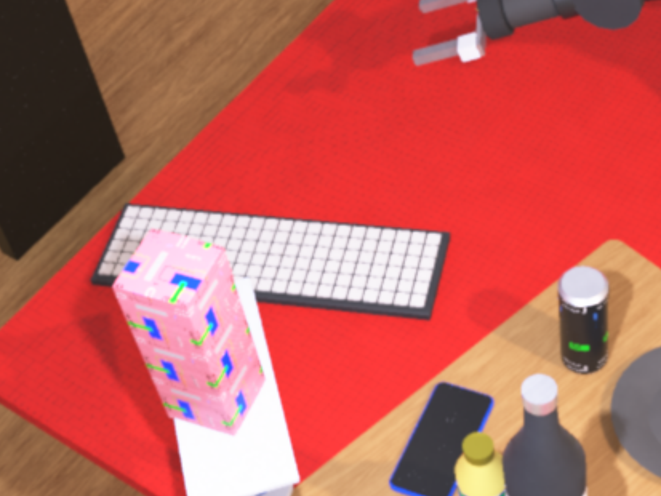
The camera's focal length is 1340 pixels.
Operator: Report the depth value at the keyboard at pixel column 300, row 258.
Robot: The depth of the keyboard at pixel column 300, row 258 is 1.65 meters.
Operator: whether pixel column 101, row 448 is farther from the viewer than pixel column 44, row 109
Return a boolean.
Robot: false
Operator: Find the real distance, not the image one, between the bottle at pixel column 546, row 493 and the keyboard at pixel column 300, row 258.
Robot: The keyboard at pixel column 300, row 258 lies at a distance from the bottle at pixel column 546, row 493 of about 0.55 meters.
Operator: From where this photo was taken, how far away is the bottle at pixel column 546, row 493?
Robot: Along the camera's viewing axis, the bottle at pixel column 546, row 493 is 1.19 meters out.
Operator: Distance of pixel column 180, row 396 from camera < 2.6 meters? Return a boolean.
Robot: true
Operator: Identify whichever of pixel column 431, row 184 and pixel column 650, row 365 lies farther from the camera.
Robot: Measured from the camera, the farther of pixel column 431, row 184 and pixel column 650, row 365 is pixel column 431, row 184.
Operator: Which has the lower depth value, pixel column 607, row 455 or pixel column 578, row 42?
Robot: When pixel column 607, row 455 and pixel column 578, row 42 are compared by distance to the camera, the closer is pixel column 607, row 455.
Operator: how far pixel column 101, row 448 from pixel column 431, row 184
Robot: The segment joining pixel column 101, row 448 and pixel column 431, row 184 has a length of 0.53 meters.
